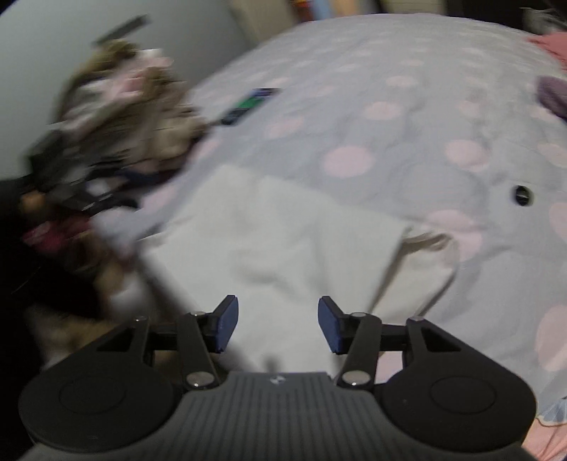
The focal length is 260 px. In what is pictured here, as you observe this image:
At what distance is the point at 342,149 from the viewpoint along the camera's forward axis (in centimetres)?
38.0

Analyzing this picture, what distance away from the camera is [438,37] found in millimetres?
638

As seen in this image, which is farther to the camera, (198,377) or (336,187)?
(336,187)

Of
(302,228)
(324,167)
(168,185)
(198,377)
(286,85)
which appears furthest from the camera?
(286,85)

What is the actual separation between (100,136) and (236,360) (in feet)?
1.742

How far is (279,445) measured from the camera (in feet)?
0.120

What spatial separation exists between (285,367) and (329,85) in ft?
1.909

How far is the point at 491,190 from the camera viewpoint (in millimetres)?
252

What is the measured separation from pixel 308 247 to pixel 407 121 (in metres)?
0.289

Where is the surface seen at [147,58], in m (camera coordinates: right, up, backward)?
(-0.297, 0.398, -0.426)

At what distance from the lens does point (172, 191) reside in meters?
0.486

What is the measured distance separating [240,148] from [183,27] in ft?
5.905

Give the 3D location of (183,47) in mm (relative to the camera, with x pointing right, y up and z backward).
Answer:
(-736, 1423, -1483)

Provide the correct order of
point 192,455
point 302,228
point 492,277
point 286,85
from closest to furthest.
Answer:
point 192,455, point 492,277, point 302,228, point 286,85

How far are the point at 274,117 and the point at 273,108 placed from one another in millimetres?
51

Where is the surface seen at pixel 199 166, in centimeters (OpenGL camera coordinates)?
(-16.8, 14.7, -50.3)

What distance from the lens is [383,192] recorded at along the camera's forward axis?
0.308 metres

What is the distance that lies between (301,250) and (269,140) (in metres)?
0.267

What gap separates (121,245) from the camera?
1.464ft

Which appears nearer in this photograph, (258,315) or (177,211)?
(258,315)

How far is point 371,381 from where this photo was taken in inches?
2.13

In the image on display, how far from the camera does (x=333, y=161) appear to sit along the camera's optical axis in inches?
14.60
